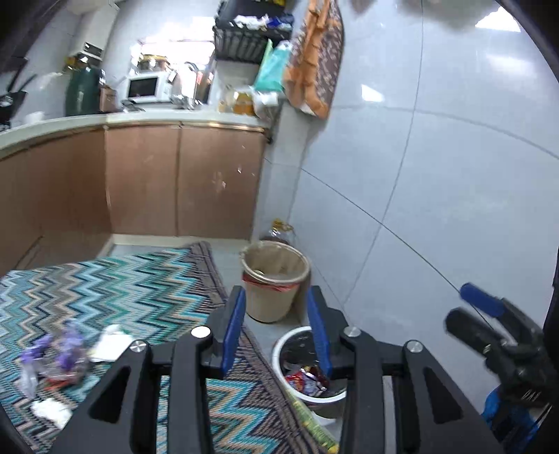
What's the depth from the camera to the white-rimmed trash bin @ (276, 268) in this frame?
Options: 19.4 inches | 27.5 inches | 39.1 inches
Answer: 39.1 inches
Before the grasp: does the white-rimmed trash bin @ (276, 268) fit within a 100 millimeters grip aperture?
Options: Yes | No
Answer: No
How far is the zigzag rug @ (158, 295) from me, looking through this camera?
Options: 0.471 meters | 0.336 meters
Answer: 0.336 meters
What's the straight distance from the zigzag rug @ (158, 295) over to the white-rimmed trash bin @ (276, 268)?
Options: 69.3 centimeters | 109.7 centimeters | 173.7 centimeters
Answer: 69.3 centimeters
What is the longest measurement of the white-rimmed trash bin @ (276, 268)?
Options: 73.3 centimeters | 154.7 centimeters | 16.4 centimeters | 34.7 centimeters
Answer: 34.7 centimeters
